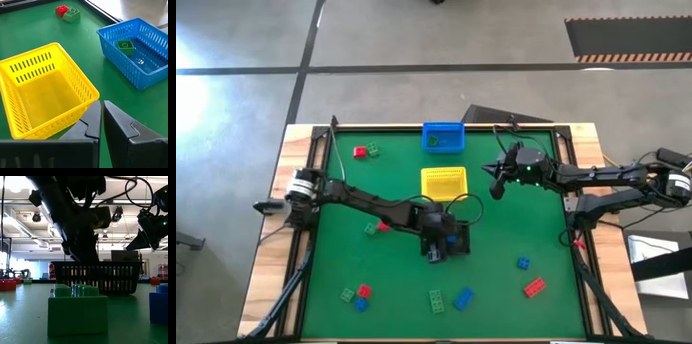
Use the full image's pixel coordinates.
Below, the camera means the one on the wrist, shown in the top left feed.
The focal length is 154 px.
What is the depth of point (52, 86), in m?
0.281
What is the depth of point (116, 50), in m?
0.267
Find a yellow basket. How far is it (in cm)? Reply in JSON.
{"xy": [17, 74], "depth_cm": 26.9}
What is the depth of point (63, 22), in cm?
45.3
